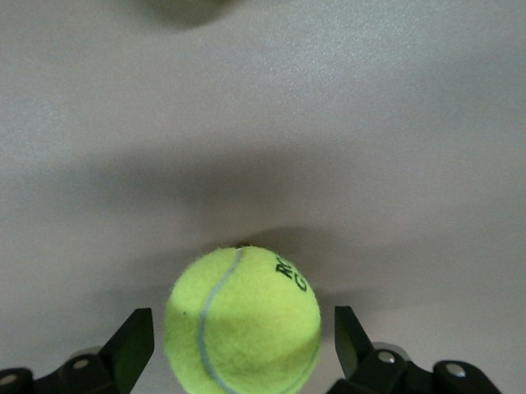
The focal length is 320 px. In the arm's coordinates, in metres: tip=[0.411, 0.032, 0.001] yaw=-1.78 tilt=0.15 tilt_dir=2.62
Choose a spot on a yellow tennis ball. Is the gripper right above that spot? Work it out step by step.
Yellow tennis ball: pixel (243, 320)
Where the gripper would land: (245, 305)
Gap right in the image ≈ 0.004 m
Gap up in the image ≈ 0.028 m (as if seen from straight overhead; perspective puts the point's pixel below the landing spot)
Image right, in the arm's axes = (cos(yaw), sin(yaw)) = (cos(-1.78), sin(-1.78)) = (-0.208, -0.978)
Image up, in the arm's axes = (-sin(yaw), cos(yaw)) = (0.978, -0.208)
Move = gap right * image right + gap up * image up = 0.004 * (-0.208, -0.978) + 0.028 * (0.978, -0.208) = (0.027, -0.010) m
New position = tip + move = (0.411, 0.032) + (0.027, -0.010) = (0.438, 0.022) m
Length of the move = sqrt(0.027^2 + (-0.010)^2) = 0.029 m
Lined up (within 0.02 m)? 0.029 >= 0.02, so no
